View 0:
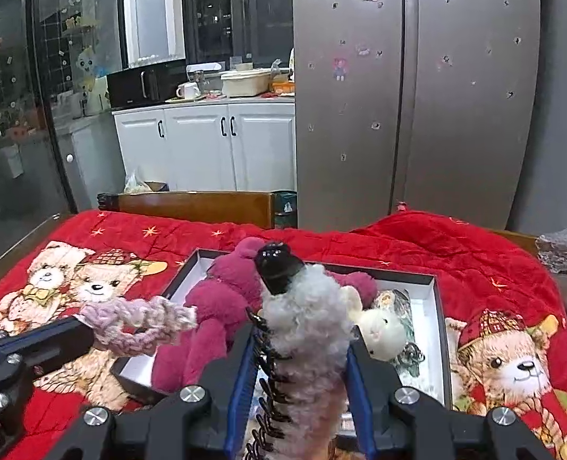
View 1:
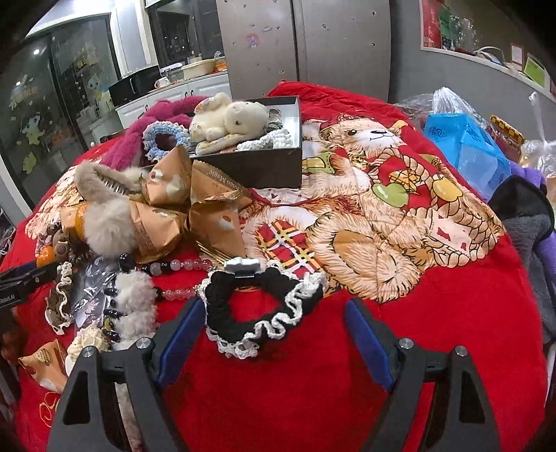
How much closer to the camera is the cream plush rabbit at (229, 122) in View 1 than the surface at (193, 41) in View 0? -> 1.775 meters
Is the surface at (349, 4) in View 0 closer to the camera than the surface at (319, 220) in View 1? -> nope
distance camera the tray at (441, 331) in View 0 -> 0.299 meters
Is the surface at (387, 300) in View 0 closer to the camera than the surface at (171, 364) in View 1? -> nope
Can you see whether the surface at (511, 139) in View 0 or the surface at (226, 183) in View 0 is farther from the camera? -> the surface at (226, 183) in View 0
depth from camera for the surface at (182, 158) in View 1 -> 0.157 meters
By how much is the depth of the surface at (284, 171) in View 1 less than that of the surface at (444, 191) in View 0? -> 0.971 meters
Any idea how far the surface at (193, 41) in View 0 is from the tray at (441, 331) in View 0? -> 2.386 meters
